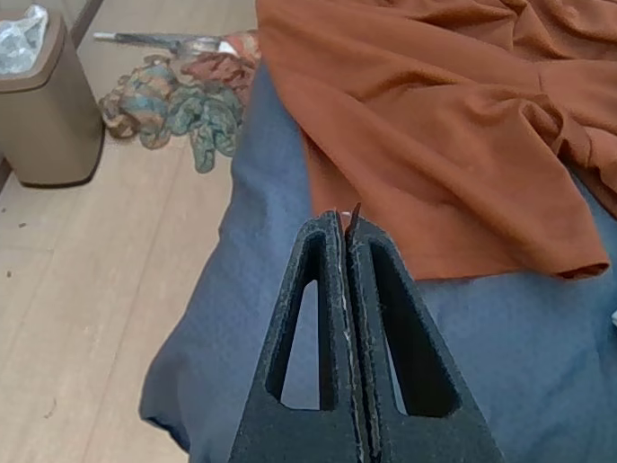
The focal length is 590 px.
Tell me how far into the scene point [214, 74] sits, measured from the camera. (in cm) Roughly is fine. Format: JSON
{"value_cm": 151}

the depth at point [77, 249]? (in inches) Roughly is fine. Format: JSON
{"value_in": 50}

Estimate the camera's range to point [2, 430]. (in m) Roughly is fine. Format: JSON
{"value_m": 1.05}

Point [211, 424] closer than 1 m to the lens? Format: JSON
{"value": true}

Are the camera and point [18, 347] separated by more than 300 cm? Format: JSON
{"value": false}

